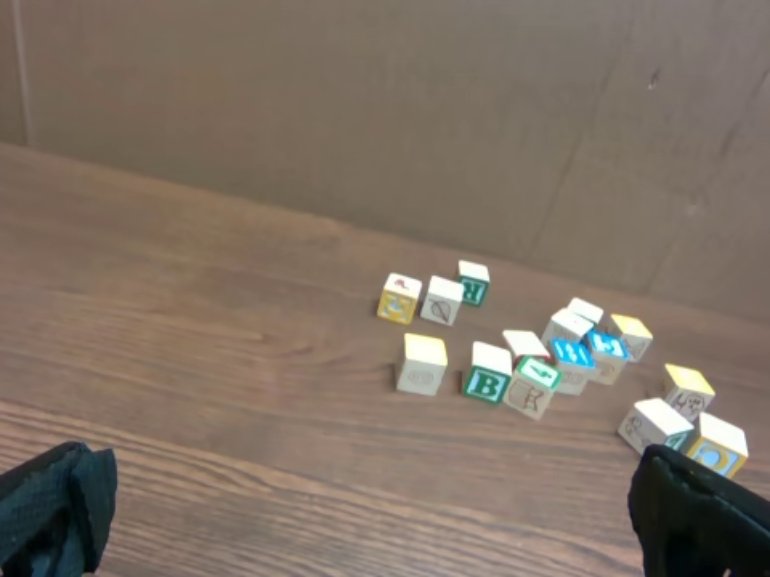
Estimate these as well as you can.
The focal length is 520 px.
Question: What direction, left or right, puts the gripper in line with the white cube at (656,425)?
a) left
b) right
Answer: b)

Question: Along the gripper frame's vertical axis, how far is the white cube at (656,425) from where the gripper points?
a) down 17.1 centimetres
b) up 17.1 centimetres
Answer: a)

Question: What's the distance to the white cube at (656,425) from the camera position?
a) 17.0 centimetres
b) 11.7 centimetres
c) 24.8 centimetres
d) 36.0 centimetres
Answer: d)

